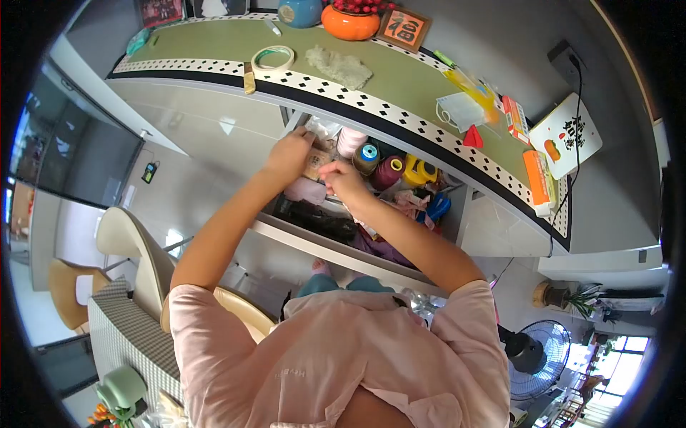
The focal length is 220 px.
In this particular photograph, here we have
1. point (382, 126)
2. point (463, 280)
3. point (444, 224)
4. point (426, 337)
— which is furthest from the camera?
point (444, 224)

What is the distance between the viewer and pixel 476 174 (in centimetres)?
38.3

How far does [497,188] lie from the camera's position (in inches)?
15.13

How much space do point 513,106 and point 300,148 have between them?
57.9cm

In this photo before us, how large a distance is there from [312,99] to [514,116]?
0.515 metres

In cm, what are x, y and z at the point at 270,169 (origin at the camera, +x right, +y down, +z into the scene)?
(-10.6, -7.0, 31.2)

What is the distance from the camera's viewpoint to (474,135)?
14.78 inches

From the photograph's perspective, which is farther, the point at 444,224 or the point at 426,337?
the point at 444,224

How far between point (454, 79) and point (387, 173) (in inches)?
12.20

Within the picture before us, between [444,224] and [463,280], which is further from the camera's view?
[444,224]

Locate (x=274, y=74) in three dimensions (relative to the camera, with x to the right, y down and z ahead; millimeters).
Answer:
(-137, -289, 363)

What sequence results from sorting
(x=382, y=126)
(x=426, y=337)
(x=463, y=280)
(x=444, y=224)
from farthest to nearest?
(x=444, y=224)
(x=382, y=126)
(x=463, y=280)
(x=426, y=337)

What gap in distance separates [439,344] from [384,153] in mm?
349

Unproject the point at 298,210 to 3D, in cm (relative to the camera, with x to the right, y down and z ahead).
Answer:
(-9.0, -1.1, 45.1)

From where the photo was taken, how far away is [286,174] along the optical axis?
32.0 cm

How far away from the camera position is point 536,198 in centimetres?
38.0

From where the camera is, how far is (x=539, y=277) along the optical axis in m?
1.401

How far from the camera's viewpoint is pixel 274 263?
141.1 cm

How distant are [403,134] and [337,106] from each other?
5.16 inches

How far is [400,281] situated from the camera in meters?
0.346

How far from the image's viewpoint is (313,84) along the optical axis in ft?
1.208

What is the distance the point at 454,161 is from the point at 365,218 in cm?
22.2
